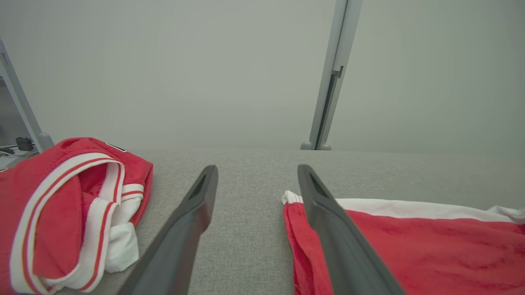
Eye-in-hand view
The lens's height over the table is 17.8 cm.
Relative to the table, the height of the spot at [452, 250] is 1.9 cm.
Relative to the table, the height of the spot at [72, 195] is 5.5 cm.
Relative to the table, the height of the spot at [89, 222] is 3.8 cm.
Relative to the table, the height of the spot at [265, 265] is 0.0 cm.
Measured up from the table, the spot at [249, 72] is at 12.0 cm.
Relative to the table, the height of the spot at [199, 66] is 13.2 cm.
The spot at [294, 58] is 16.7 cm above the table.
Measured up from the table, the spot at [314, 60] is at 16.5 cm.
